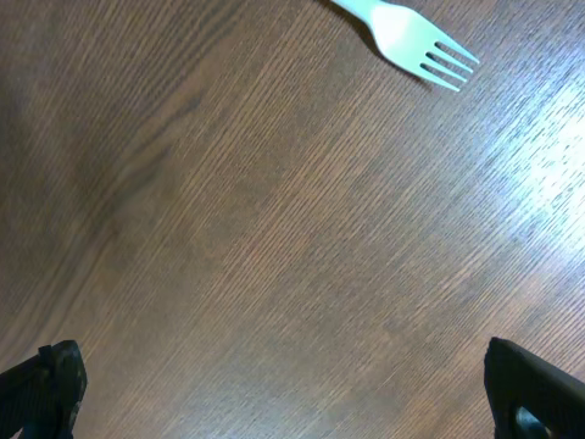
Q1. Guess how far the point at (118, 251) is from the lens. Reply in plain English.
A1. The distance between the lens and the point at (118, 251) is 24.5 centimetres.

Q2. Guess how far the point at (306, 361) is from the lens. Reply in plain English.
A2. The distance between the lens and the point at (306, 361) is 26.4 centimetres.

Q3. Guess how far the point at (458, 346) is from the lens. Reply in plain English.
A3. The distance between the lens and the point at (458, 346) is 25.9 centimetres.

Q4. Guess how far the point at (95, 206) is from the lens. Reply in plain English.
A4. The distance between the lens and the point at (95, 206) is 23.8 centimetres.

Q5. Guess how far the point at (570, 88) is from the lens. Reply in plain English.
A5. The distance between the lens and the point at (570, 88) is 21.6 centimetres.

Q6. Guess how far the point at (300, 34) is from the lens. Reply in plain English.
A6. The distance between the lens and the point at (300, 34) is 21.1 centimetres.

